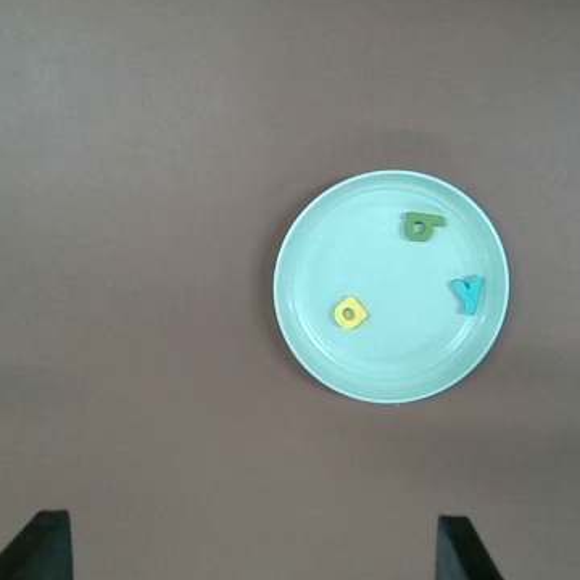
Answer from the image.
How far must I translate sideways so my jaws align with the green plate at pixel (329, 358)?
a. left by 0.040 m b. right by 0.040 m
b. right by 0.040 m
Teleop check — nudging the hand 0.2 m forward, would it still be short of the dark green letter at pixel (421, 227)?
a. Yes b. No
a. Yes
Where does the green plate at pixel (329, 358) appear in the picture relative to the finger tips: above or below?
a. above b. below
a. above
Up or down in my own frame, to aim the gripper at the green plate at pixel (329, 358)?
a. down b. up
a. down
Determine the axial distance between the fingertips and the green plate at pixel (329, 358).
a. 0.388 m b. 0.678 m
a. 0.388 m
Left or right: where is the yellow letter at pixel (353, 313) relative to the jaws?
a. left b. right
b. right
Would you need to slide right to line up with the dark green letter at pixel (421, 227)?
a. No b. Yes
b. Yes
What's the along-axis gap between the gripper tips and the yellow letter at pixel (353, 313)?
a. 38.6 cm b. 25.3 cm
a. 38.6 cm
